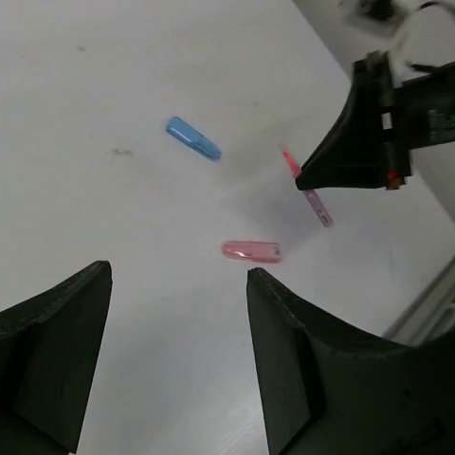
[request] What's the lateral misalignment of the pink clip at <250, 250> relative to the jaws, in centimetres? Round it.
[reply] Should be 8 centimetres to the right.
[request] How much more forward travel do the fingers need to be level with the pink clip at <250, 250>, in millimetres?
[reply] Around 202 millimetres forward.
